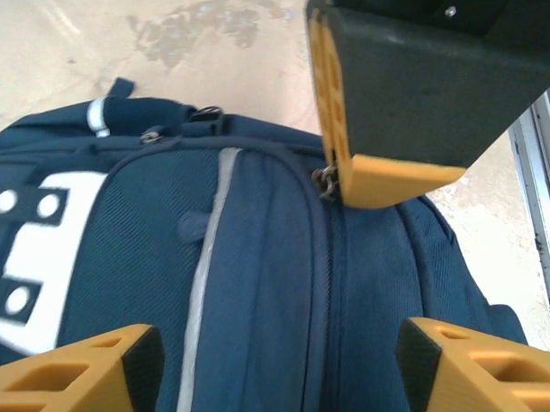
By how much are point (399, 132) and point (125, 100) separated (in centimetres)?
23.9

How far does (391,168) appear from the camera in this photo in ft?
0.33

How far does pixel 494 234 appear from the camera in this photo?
262 millimetres

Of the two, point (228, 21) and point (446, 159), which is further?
point (228, 21)

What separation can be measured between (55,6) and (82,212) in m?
0.41

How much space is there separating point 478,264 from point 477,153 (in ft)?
0.62

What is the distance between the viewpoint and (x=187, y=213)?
0.549 feet

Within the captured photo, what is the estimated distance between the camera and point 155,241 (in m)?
0.18

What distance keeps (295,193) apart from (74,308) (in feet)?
0.47

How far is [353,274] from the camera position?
0.13 meters

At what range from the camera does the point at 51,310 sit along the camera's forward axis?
7.80 inches

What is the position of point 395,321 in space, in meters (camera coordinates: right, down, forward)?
(0.046, 0.044, 0.132)

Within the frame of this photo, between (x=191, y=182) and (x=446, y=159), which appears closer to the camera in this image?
(x=446, y=159)

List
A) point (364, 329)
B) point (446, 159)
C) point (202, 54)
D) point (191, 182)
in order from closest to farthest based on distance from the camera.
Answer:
1. point (446, 159)
2. point (364, 329)
3. point (191, 182)
4. point (202, 54)

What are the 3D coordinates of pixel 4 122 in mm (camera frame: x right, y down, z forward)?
(-306, -94, 391)

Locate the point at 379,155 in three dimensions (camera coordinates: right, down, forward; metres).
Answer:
(0.030, -0.014, 0.100)

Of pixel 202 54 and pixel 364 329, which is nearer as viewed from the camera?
pixel 364 329

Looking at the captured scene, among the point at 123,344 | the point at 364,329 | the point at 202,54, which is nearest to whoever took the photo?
the point at 123,344

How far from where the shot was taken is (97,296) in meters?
0.18

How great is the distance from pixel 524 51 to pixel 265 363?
12.2 cm

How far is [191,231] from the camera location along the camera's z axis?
0.16 metres

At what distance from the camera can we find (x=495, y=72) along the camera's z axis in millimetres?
85

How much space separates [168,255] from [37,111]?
1.087 ft
